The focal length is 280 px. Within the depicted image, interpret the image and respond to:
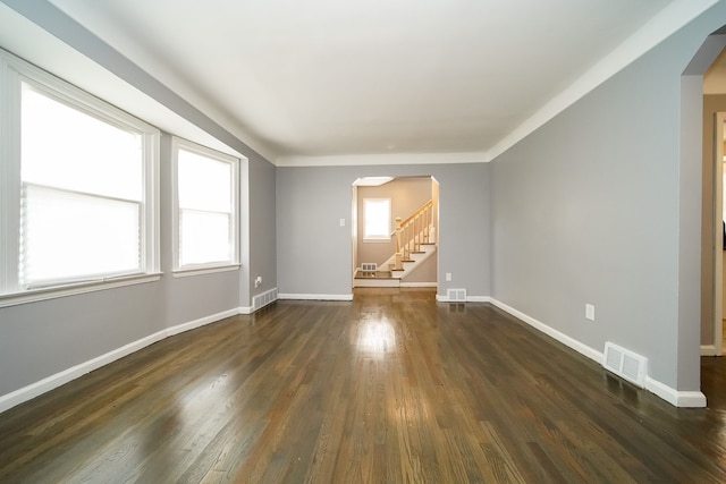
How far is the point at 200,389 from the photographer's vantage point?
1.98m

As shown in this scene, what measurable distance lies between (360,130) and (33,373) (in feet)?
12.5

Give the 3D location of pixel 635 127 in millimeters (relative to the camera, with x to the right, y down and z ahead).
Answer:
(2007, -843, 2033)

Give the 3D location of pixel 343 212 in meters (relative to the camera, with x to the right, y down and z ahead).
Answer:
(-0.36, -0.54, 5.03)

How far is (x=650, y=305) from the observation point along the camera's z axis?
1922 mm

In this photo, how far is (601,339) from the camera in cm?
235

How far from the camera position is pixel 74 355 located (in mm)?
2113

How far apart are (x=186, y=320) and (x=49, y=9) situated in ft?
9.35

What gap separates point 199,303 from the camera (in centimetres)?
346

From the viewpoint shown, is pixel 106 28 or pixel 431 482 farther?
pixel 106 28

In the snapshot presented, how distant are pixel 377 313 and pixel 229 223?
254cm

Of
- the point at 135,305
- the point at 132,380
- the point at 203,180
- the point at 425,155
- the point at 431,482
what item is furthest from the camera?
the point at 425,155

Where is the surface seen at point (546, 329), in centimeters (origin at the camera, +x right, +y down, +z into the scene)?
(207, 99, 313)

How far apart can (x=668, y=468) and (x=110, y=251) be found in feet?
13.1

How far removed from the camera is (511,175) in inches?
158

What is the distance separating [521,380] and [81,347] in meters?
3.42

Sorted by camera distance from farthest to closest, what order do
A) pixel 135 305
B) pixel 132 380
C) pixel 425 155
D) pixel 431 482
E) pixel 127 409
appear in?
pixel 425 155 > pixel 135 305 > pixel 132 380 > pixel 127 409 > pixel 431 482

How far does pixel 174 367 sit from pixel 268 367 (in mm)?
790

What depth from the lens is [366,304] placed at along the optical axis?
4777mm

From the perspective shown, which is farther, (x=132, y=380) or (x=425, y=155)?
(x=425, y=155)

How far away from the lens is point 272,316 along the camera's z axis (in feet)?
12.9

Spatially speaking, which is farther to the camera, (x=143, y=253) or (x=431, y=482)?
(x=143, y=253)

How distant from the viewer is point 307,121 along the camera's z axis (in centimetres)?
354
